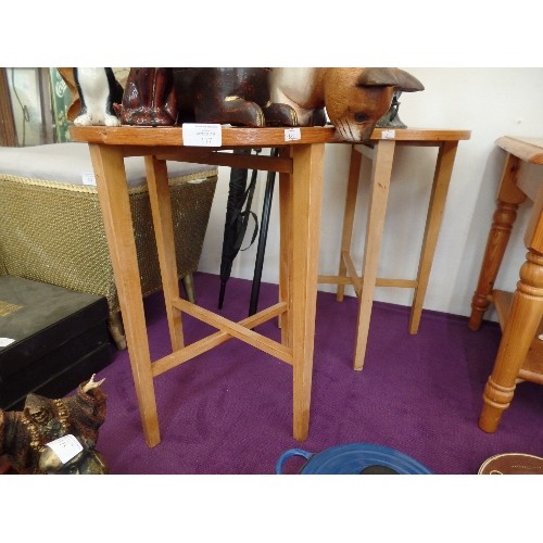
> how wide would u say the black umbrella at column 237, row 219 is
A rough figure will do.
about 83 mm
> How wide does the hand have to open to take the ceramic cat figurine at column 97, row 96? A rough figure will do.
about 82 mm
> Which has the larger distance to the camera, the brown ceramic animal figurine at column 340, row 96 or the black umbrella at column 237, row 219?
the black umbrella
> distance from camera to the blue ceramic dish? A rough figure will do.
about 771 mm
> Camera-to-ceramic cat figurine at column 97, row 96 range? A rough figure will do.
about 717 mm
